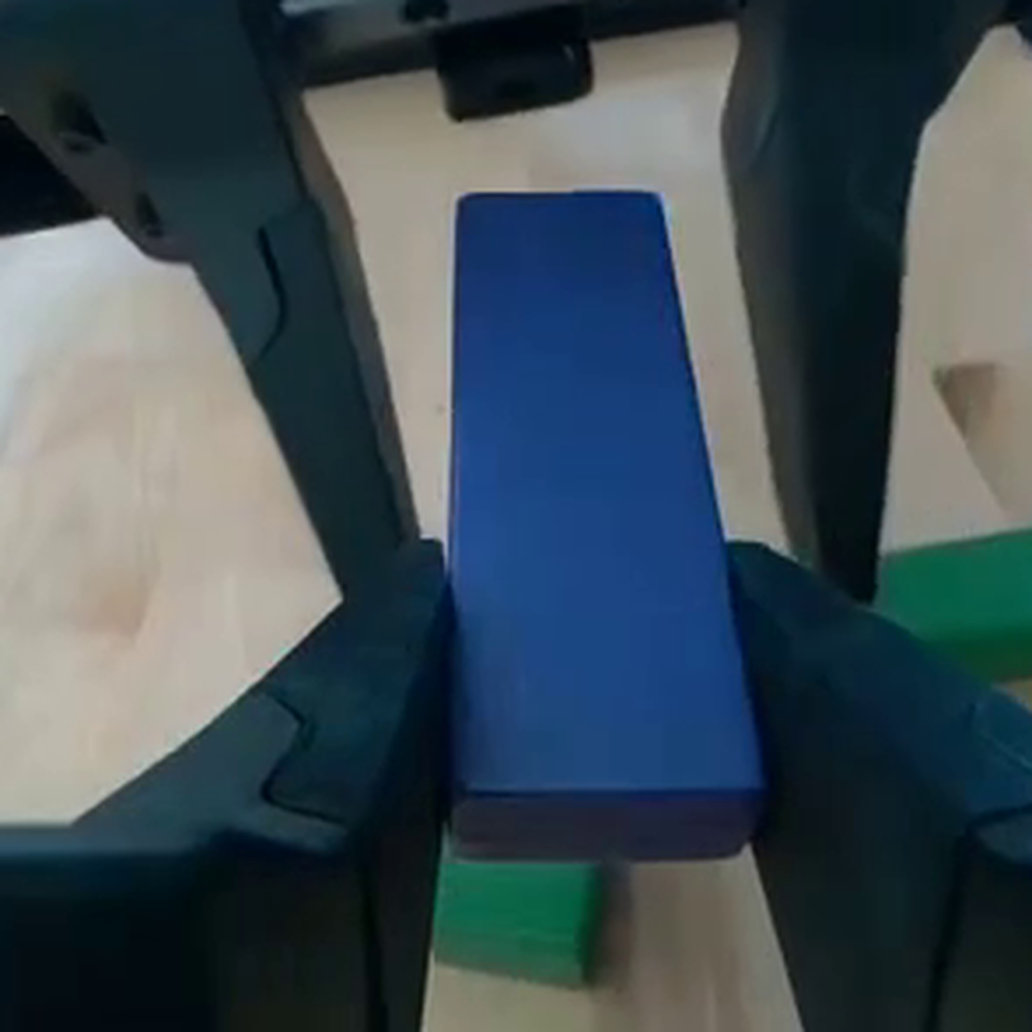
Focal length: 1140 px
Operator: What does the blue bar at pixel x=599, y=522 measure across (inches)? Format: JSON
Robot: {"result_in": 0.9}
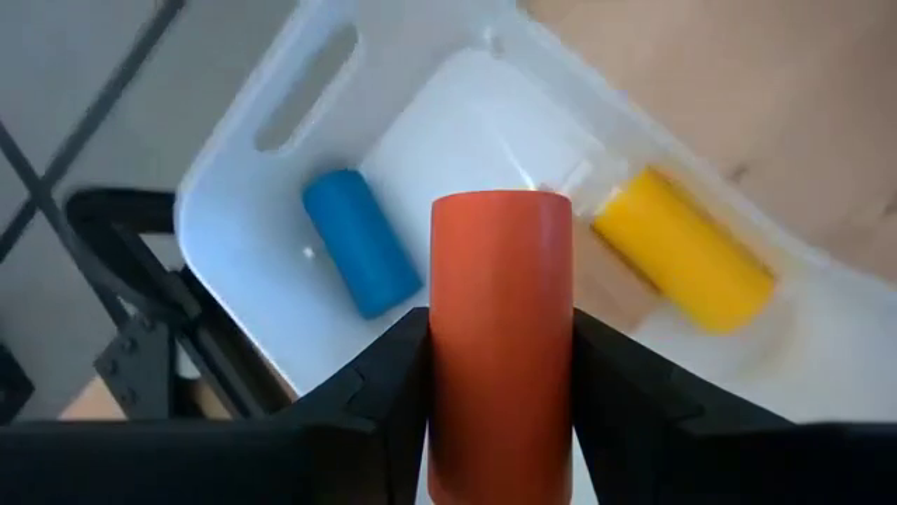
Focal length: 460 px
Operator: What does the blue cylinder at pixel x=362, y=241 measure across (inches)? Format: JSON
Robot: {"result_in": 1.2}
